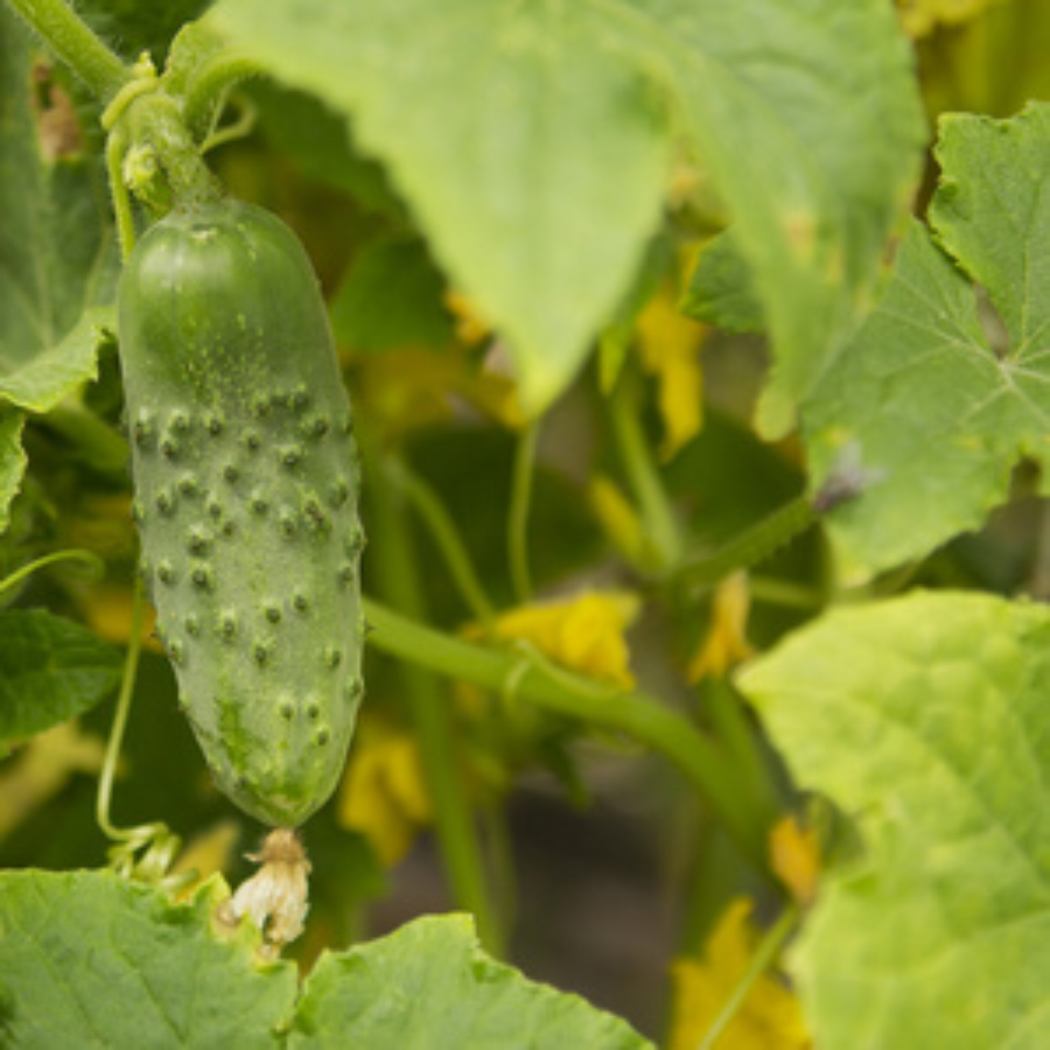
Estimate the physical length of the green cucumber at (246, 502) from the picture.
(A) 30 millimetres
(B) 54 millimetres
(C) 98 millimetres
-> (C)
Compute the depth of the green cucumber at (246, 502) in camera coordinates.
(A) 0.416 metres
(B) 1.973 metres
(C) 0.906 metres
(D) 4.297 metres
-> (A)
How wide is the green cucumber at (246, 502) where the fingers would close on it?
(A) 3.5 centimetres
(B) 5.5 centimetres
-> (A)
